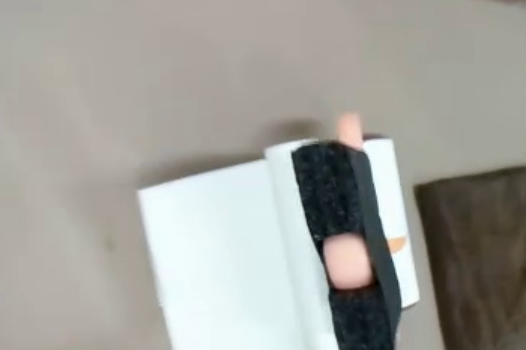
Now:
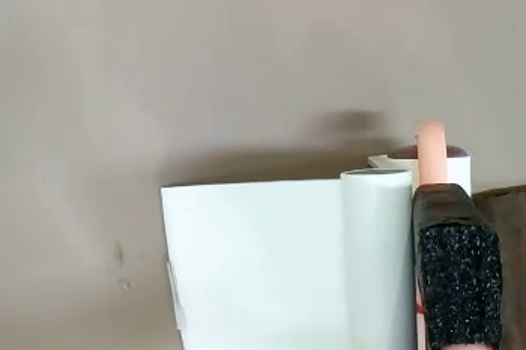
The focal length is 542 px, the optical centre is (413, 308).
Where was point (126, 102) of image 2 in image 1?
[106, 127]
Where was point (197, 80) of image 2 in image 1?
[160, 105]
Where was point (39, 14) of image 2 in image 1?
[33, 64]
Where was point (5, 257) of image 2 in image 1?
[16, 251]
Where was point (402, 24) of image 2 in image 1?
[330, 45]
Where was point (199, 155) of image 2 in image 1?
[167, 164]
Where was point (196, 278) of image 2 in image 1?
[170, 260]
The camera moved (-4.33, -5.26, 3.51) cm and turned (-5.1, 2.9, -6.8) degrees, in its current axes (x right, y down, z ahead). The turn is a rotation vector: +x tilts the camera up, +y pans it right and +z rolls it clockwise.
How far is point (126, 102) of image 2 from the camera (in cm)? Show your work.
Match in image 1: (106, 127)
Lens distortion: too large to triangulate
Depth ≈ 19.5 cm
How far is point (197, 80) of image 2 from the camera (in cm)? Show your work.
Match in image 1: (160, 105)
Lens distortion: too large to triangulate
Depth ≈ 21.4 cm
